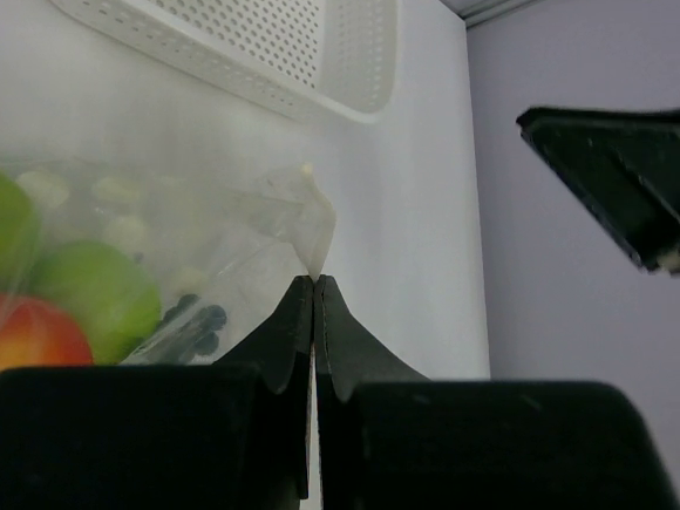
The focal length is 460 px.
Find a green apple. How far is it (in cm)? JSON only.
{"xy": [85, 276], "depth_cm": 28.7}
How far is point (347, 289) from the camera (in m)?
0.51
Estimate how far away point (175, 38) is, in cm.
31.4
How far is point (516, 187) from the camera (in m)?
0.77
